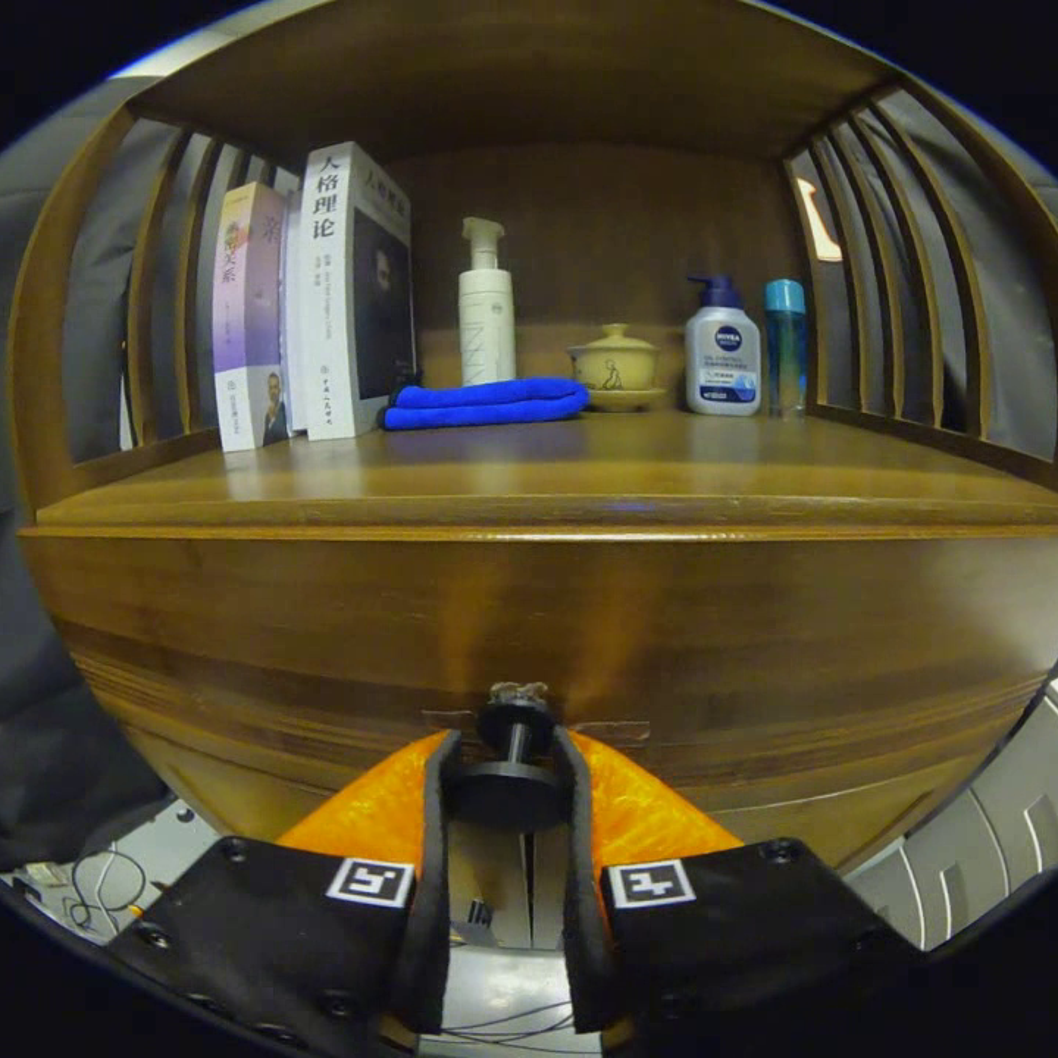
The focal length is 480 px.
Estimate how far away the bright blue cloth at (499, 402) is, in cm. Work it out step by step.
True size ≈ 12.7 cm
Opposite edges: (387, 409), (587, 397)
Apparent size = √((587 − 387)² + (409 − 397)²) = 200 px
Depth = focal length × true size / apparent size = 480 × 12.7 / 200 = 30.5 cm
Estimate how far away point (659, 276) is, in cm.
37.4
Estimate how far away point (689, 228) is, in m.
0.35
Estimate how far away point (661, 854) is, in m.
0.07
